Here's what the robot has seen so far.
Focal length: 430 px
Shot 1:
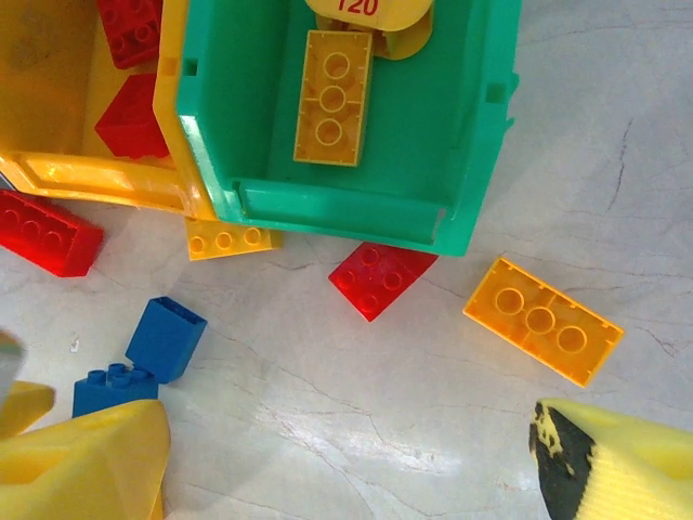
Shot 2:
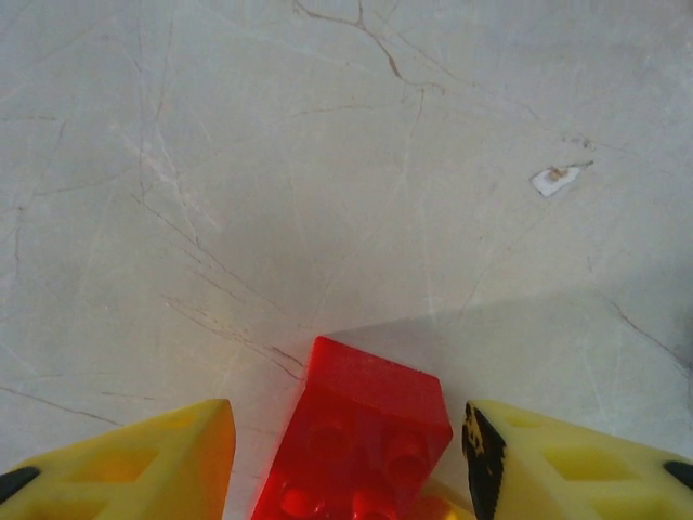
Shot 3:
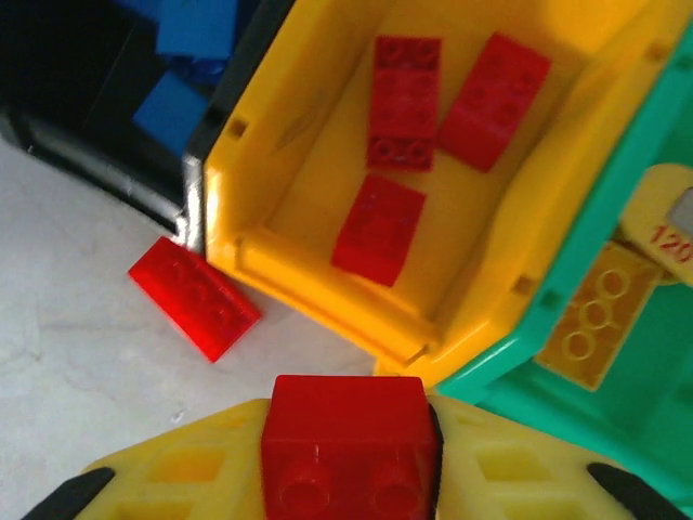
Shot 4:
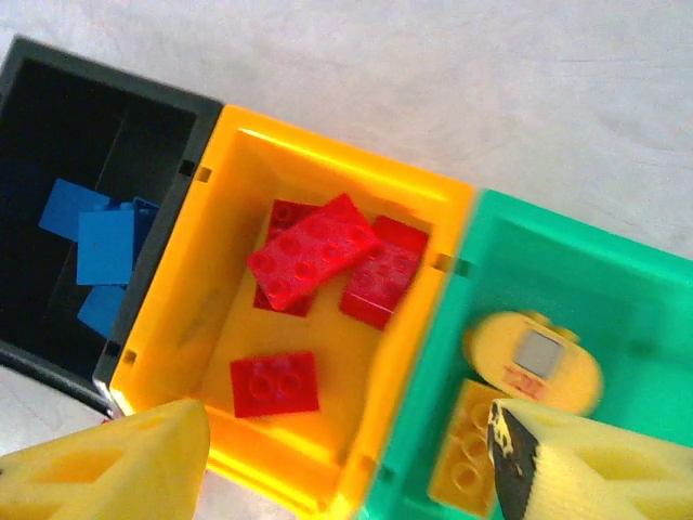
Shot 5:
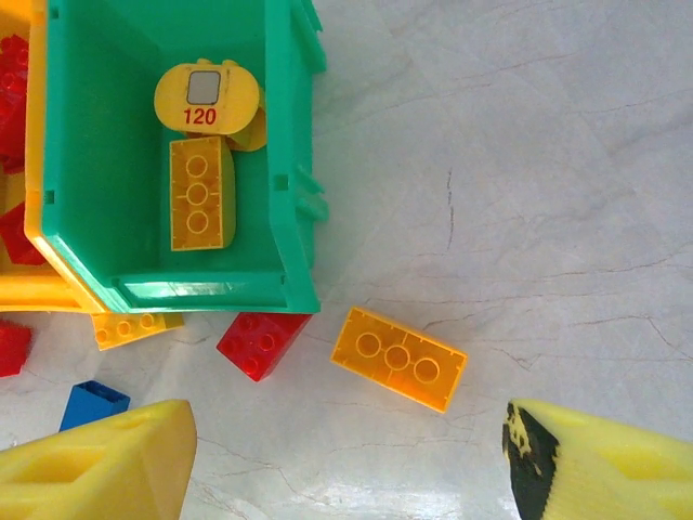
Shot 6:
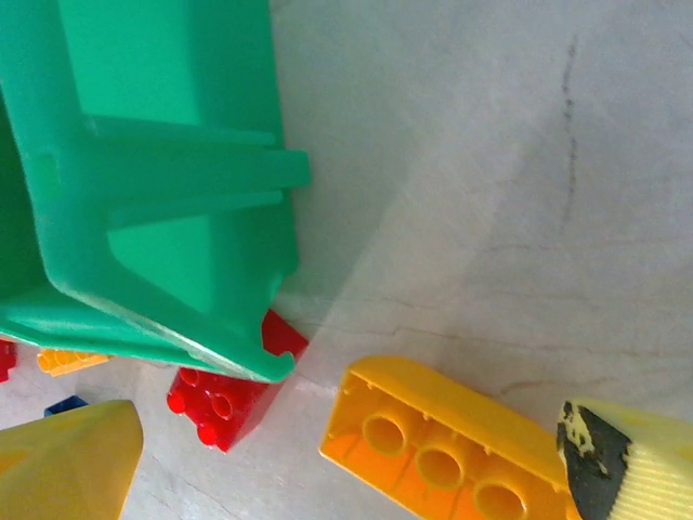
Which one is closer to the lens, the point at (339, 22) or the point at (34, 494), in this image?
the point at (34, 494)
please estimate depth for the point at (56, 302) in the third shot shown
24.1 cm
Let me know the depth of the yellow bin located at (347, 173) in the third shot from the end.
19.3 cm
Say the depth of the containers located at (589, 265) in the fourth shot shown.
18.7 cm
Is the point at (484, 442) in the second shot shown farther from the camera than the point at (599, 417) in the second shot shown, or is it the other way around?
the point at (599, 417) in the second shot shown
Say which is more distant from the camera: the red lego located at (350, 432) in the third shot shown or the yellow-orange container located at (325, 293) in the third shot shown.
the yellow-orange container
